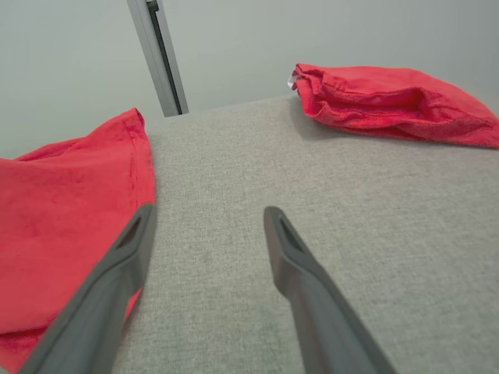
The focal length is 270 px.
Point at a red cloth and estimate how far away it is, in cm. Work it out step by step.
Location: (369, 101)
Endpoints: (299, 94), (492, 112)
Size in the image = sqrt((492 - 299)^2 + (112 - 94)^2) = 194 px
Physical size ≈ 15.4 cm
Distance from the camera = focal length * physical size / size in the image = 270 * 15.4 / 194 = 21.4 cm
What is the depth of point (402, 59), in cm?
57.7
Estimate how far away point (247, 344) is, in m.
0.132
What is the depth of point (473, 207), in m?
0.166
